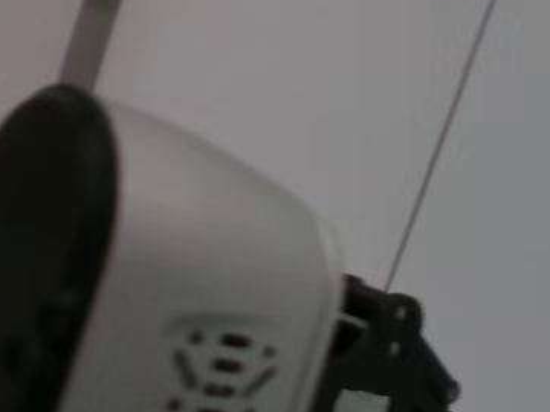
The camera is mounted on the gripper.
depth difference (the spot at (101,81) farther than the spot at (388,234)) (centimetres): 26
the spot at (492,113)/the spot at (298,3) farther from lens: spot at (298,3)
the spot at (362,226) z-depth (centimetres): 61
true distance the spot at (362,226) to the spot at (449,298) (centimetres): 9
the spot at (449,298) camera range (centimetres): 55
